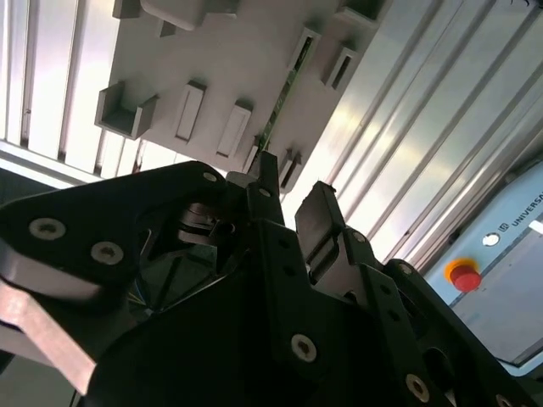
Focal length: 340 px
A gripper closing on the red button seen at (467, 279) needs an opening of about 3.0 cm.
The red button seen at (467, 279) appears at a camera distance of 36.3 cm.
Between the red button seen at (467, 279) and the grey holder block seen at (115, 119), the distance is 39.6 cm.
